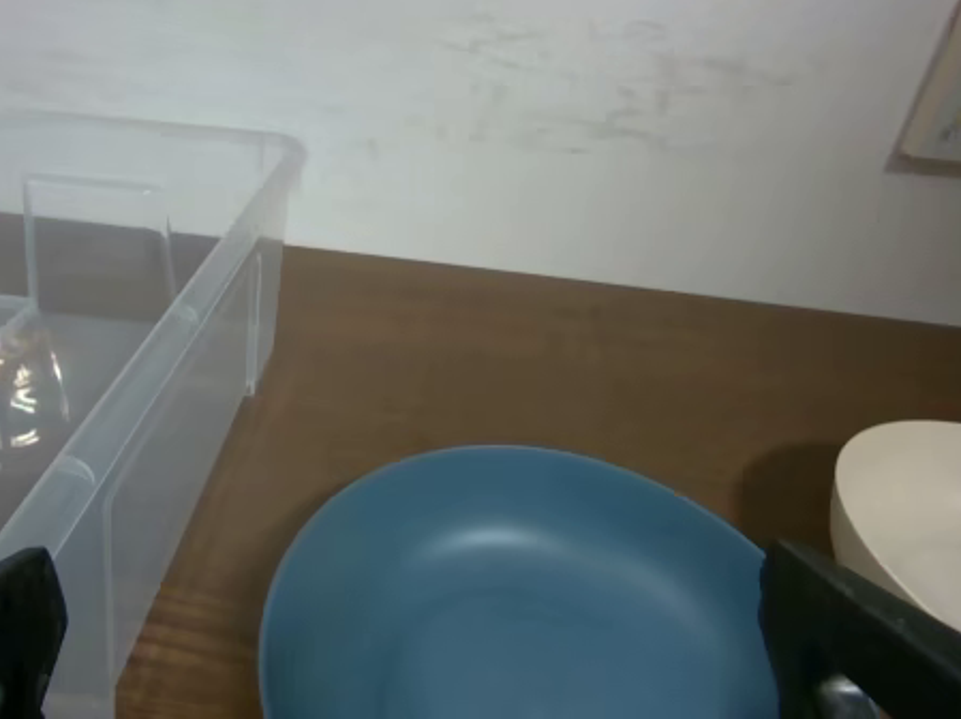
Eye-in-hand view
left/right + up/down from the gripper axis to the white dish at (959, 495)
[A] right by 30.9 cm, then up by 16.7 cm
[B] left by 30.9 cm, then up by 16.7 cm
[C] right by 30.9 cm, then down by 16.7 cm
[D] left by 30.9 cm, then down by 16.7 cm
C
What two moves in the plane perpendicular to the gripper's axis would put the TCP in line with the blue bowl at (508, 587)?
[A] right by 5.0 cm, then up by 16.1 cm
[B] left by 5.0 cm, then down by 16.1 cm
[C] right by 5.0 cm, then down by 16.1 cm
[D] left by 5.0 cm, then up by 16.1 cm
C
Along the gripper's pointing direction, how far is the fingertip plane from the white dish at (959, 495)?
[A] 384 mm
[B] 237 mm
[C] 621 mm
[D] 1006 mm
B
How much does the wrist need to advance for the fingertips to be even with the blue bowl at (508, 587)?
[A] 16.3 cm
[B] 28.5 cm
A
